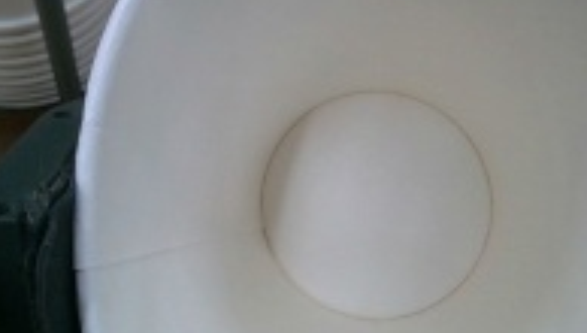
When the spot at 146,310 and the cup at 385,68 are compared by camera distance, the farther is the cup at 385,68.
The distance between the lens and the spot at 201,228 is 4 in.
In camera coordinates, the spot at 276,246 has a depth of 5 in.
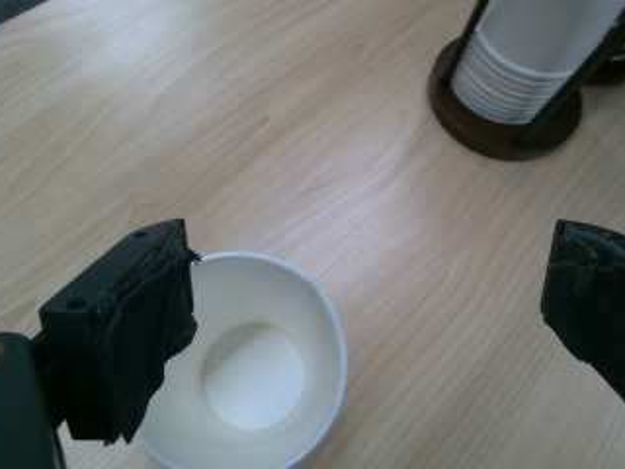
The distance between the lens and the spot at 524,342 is 9 in.
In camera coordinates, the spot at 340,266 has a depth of 10 in.
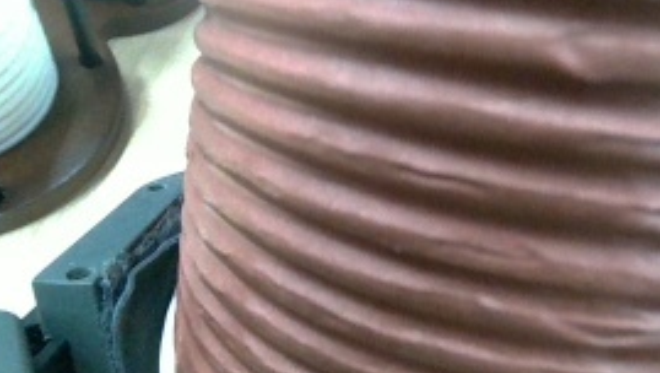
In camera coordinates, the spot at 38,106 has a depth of 8 in.
